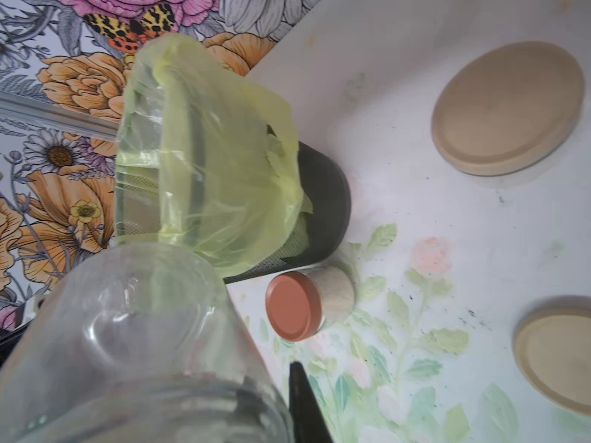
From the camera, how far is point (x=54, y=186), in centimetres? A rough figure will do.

57 centimetres

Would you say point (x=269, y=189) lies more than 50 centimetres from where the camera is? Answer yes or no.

No

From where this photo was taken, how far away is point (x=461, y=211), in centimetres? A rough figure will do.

31 centimetres

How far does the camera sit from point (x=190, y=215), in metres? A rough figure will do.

0.17 metres

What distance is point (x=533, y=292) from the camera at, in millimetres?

270 millimetres

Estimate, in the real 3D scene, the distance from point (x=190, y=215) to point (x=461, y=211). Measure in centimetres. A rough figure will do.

30 centimetres

